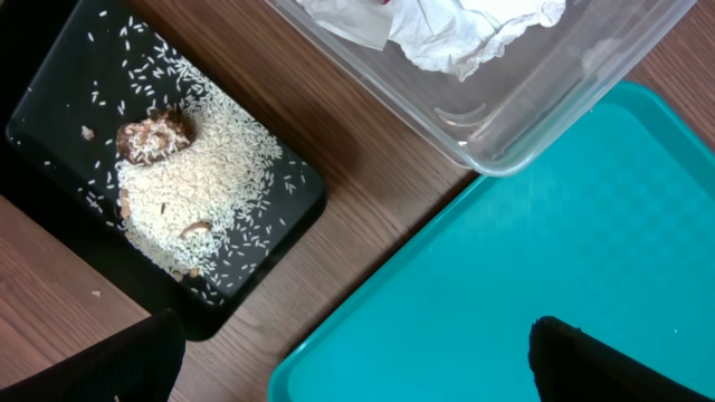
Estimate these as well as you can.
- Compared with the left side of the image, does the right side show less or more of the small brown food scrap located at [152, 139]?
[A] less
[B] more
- [A]
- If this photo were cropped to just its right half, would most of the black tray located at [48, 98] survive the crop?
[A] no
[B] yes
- [A]
